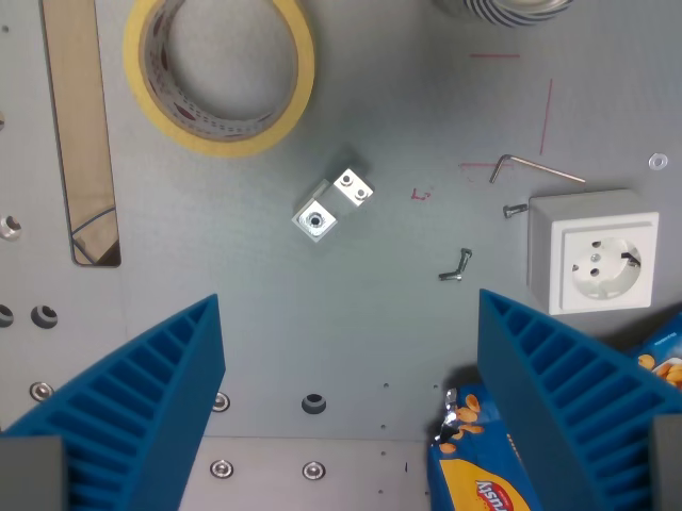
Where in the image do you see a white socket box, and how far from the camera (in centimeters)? (590, 249), 39 centimeters
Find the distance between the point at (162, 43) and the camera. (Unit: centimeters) Looks like 37 centimeters.
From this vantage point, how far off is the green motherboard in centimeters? I don't see any green motherboard in this image.
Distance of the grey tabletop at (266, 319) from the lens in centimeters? I'd say 45 centimeters.
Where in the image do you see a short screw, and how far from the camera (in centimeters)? (515, 210), 42 centimeters
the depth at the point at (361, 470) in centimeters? Looks like 50 centimeters.
